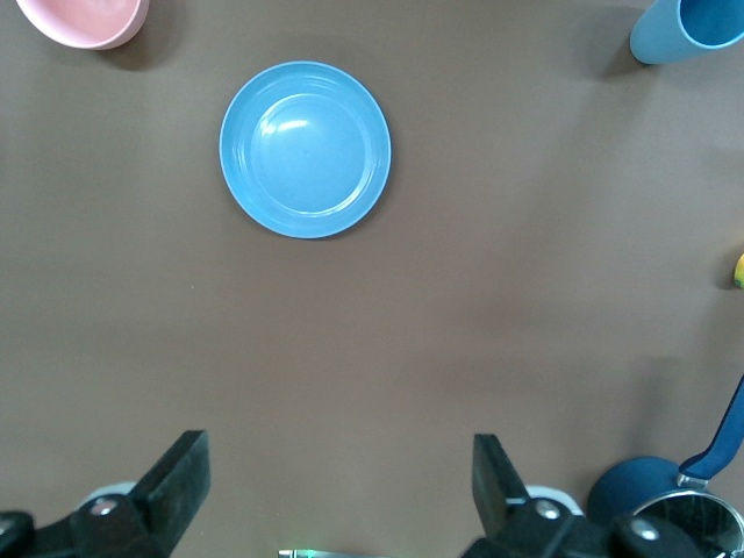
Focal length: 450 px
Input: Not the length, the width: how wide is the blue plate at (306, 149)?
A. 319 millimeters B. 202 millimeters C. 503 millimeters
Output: B.
